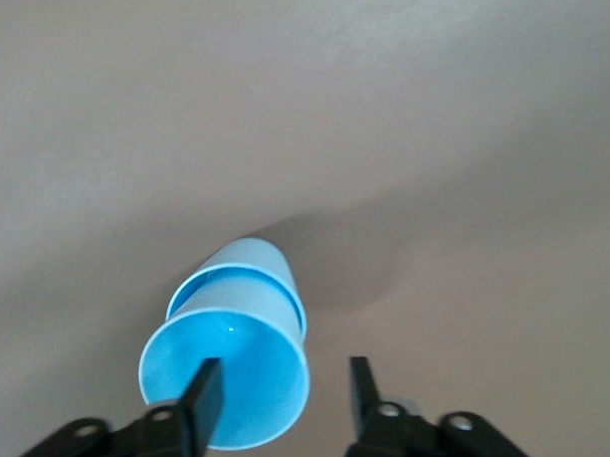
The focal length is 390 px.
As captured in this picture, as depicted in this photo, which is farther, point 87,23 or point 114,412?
point 114,412

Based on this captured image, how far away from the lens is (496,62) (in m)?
0.26

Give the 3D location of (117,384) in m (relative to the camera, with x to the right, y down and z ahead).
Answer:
(-0.147, 0.122, 0.304)

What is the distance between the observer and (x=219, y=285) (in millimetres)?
189

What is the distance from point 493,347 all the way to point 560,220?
112mm

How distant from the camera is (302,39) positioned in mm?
247

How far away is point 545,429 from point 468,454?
319 mm

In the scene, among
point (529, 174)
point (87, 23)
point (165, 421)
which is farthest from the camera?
point (529, 174)

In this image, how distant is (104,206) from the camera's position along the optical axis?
26.9 centimetres

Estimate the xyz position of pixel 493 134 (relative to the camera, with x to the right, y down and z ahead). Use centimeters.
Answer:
(13.1, -6.6, 26.6)

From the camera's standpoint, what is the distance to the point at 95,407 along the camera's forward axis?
1.012 feet

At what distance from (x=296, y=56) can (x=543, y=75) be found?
16.6 cm

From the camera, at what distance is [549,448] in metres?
0.34

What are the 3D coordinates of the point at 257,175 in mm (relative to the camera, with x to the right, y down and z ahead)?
(-32, -36, 268)

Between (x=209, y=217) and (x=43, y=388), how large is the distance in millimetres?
192

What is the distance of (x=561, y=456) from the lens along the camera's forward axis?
0.34 metres

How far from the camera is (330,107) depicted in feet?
0.85

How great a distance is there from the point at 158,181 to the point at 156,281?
0.242 feet

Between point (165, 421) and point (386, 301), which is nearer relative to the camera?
point (165, 421)

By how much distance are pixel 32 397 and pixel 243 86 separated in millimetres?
288

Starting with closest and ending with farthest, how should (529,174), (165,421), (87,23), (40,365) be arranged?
(165,421), (87,23), (529,174), (40,365)

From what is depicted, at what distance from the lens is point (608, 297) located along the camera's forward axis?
302 millimetres

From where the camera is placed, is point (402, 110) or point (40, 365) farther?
point (40, 365)
